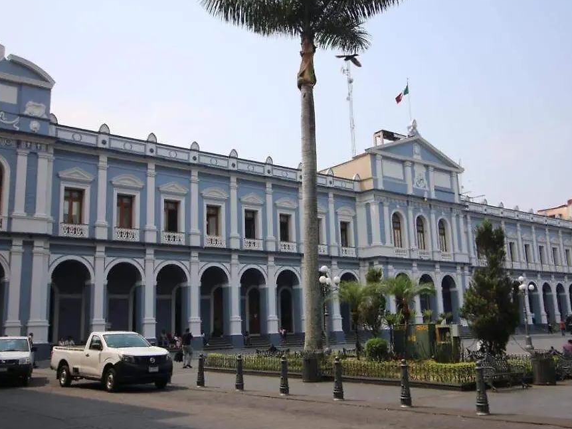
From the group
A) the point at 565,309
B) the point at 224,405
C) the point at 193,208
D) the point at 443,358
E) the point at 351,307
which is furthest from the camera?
the point at 565,309

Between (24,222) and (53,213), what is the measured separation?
4.98ft

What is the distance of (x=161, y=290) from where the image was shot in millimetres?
30341

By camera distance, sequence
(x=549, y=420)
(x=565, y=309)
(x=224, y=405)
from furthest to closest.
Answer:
(x=565, y=309), (x=224, y=405), (x=549, y=420)

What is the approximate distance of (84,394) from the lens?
553 inches

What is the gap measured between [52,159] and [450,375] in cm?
1986

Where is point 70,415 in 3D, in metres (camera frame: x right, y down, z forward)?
(-4.01, 3.74, 10.61)

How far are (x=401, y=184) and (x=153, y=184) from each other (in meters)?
17.9

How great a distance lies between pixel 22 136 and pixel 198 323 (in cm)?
1188

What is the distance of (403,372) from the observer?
35.7 ft

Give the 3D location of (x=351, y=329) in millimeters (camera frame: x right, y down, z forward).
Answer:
(4284, 7489, 36411)

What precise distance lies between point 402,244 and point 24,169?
23956mm

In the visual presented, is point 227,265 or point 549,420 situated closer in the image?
point 549,420

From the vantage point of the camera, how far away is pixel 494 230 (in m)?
15.8

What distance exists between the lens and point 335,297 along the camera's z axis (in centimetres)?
2315

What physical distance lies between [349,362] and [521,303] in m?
33.6

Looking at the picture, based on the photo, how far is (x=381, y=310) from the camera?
20.5 meters

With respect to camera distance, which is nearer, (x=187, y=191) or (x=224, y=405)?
(x=224, y=405)

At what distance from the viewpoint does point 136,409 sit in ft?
36.8

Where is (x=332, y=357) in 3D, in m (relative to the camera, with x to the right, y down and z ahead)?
(1.38, 4.24, 16.62)

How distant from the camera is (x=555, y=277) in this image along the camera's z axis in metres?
50.6

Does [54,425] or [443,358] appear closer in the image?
[54,425]

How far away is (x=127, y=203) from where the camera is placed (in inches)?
1109
